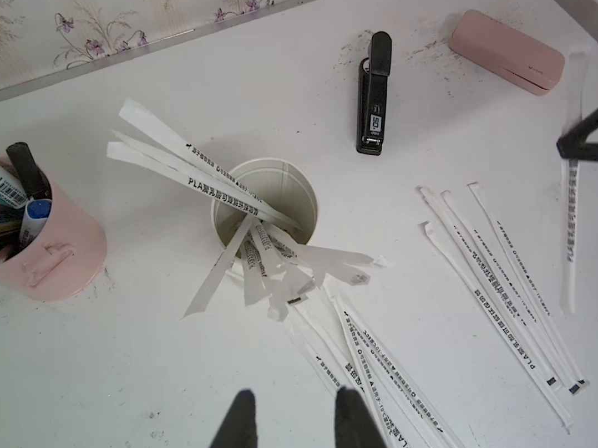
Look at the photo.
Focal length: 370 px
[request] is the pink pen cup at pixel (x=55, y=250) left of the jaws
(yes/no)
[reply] yes
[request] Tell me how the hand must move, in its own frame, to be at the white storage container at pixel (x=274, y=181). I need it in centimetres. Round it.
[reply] 3 cm left, 6 cm down and 26 cm forward
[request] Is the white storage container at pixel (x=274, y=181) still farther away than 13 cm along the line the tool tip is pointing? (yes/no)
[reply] yes
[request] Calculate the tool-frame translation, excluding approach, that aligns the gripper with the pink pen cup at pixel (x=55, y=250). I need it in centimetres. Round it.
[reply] 20 cm left and 9 cm down
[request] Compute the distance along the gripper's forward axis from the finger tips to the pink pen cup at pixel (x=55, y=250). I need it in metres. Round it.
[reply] 0.19 m
